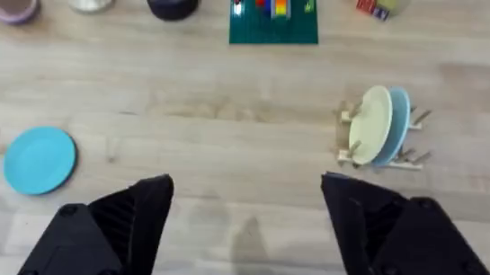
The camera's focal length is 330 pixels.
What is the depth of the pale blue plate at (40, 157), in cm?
50.6
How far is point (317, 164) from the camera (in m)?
0.525
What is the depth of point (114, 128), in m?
0.550
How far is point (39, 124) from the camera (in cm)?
55.4
